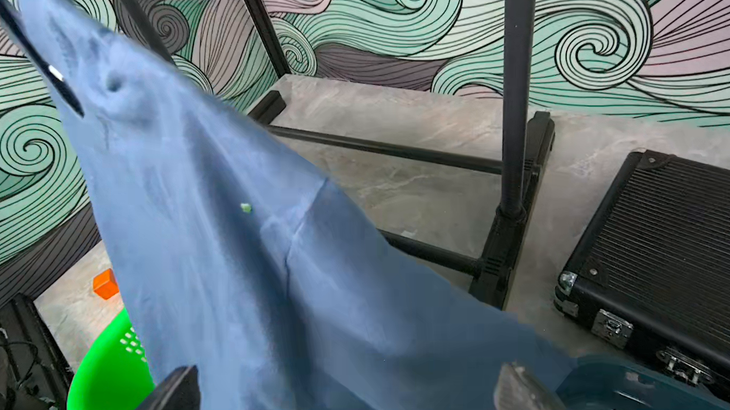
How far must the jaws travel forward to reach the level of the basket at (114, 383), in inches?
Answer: 8.0
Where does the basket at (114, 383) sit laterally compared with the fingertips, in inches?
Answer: left: 10.3
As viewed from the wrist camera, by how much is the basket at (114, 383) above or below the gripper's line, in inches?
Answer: down: 11.4
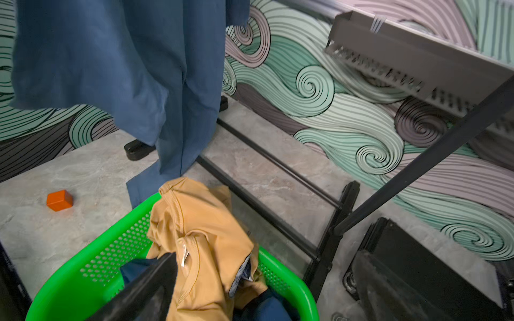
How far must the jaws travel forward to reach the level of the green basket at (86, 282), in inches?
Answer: 4.6
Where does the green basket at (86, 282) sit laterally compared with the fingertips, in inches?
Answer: left: 11.5
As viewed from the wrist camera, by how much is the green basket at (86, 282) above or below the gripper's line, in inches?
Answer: down: 8.6
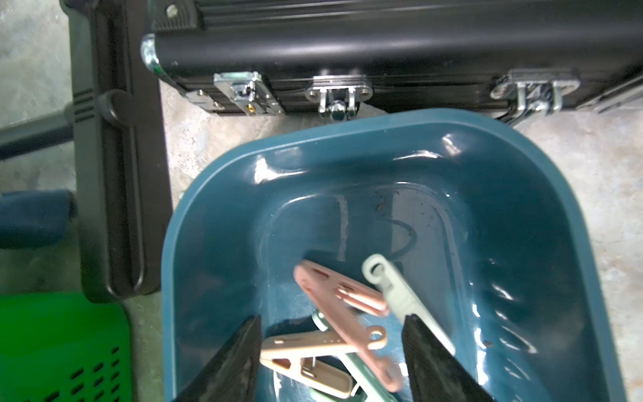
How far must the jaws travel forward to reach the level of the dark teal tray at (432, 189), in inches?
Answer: 2.7
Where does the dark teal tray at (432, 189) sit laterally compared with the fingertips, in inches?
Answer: right: 2.6
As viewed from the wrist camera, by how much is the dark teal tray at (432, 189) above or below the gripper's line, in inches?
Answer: up: 1.1
